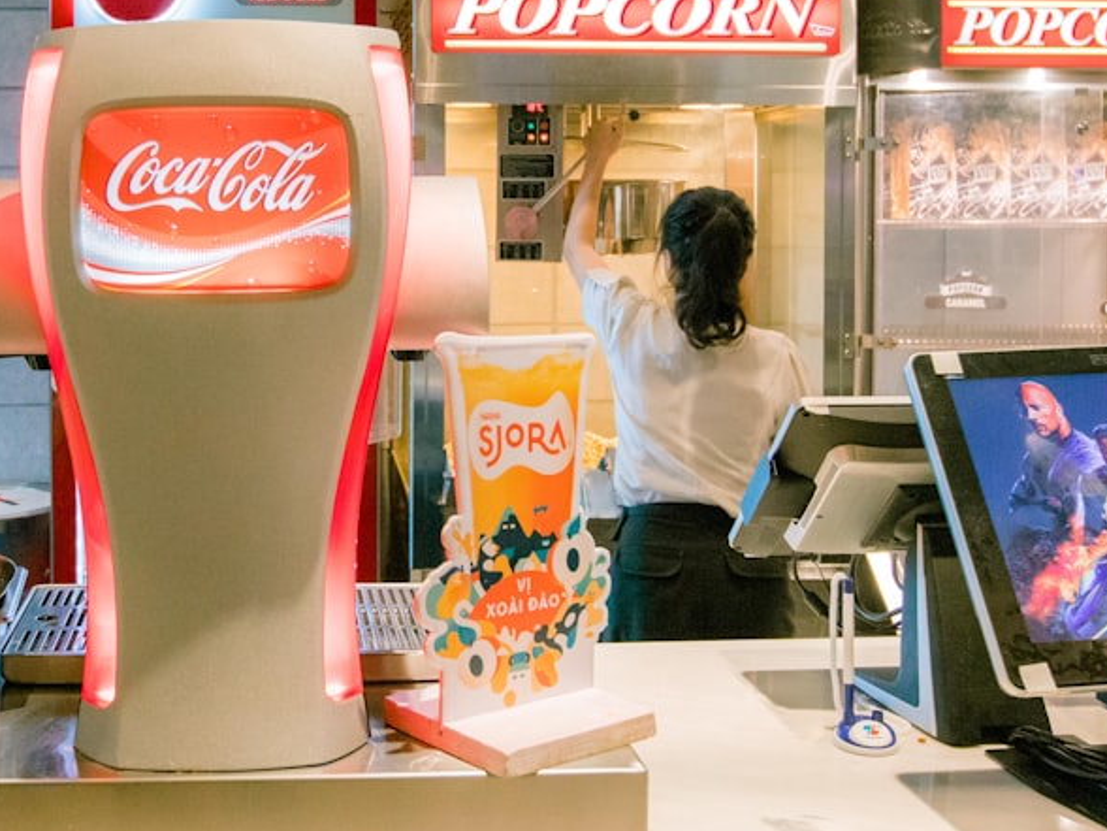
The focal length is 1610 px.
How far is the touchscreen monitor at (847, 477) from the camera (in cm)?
166.4
